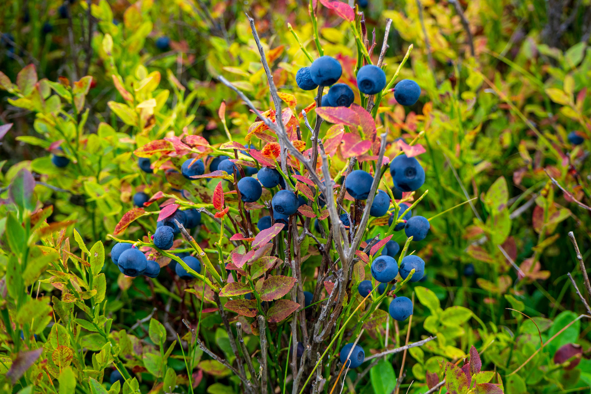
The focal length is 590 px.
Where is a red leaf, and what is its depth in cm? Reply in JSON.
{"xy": [339, 115], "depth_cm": 14.5}
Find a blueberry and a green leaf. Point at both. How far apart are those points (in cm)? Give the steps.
Blueberry: at (406, 173), depth ≈ 14.4 cm
Green leaf: at (97, 257), depth ≈ 17.2 cm
Difference in the image plane ≈ 8.8 cm
Depth difference = 17.2 - 14.4 = 2.8 cm
Total distance = √(difference in the image plane² + depth difference²) = √(8.8² + 2.8²) = 9.2 cm
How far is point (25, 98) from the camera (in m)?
0.230
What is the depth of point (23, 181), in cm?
14.1
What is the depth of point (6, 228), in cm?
13.6
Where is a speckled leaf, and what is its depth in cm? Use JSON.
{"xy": [276, 287], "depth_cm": 16.7}
